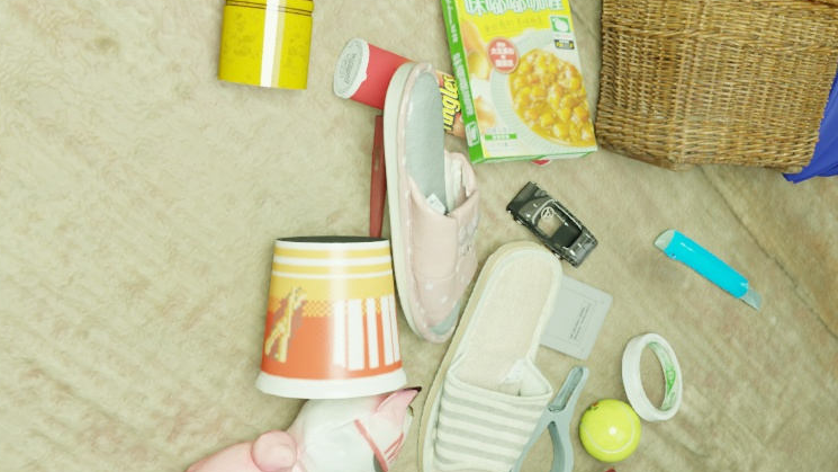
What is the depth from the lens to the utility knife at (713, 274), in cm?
115.9
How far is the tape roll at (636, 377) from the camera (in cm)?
110.8
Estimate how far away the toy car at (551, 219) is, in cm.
100.1
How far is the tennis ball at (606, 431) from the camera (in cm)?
108.8
